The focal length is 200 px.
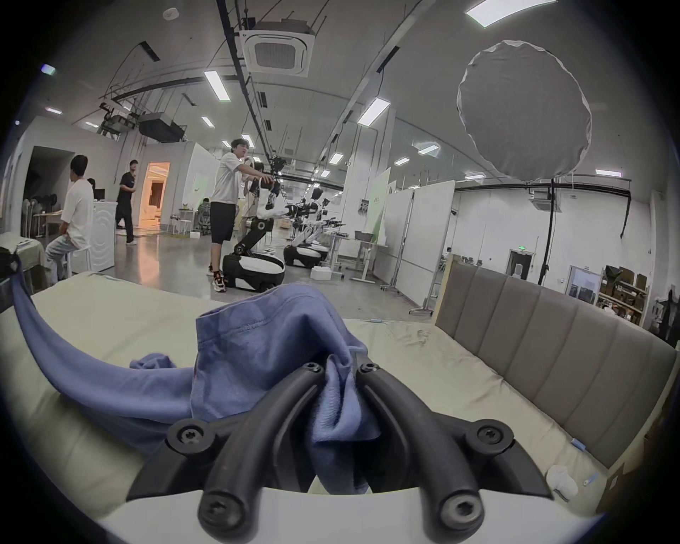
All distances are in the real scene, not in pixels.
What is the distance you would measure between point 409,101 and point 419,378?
7021mm

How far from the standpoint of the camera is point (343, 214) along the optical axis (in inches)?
232.89

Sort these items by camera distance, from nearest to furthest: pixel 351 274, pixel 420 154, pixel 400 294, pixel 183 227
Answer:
pixel 400 294 < pixel 351 274 < pixel 183 227 < pixel 420 154

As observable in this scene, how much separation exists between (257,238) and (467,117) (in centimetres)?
224.1

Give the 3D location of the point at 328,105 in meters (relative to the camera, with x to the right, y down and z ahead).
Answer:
(-0.372, -5.640, 5.259)

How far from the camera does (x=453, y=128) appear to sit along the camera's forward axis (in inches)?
198.54

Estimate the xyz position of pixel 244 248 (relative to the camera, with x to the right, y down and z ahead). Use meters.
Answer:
(-1.097, -0.276, 2.146)

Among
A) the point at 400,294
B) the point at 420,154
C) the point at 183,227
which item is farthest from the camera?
the point at 420,154

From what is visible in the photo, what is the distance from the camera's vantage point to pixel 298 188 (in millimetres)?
7361

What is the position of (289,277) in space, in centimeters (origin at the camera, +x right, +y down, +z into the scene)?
(-77.5, 8.3, 304.2)

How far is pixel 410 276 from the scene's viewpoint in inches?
116.65

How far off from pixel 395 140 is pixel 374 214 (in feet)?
15.764

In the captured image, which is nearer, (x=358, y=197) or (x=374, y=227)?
(x=374, y=227)

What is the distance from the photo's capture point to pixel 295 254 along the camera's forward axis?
3.723m

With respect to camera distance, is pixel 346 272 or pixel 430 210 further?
pixel 346 272

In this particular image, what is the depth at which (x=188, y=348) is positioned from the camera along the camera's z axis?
1.364 feet

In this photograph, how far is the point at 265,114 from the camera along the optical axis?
590.6 cm

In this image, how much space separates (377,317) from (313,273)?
139.8cm

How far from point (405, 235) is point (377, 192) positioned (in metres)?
1.218

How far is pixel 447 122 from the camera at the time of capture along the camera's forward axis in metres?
4.837

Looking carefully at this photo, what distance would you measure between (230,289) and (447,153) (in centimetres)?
887.5

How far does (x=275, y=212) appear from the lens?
193.4cm

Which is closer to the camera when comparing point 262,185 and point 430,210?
point 262,185
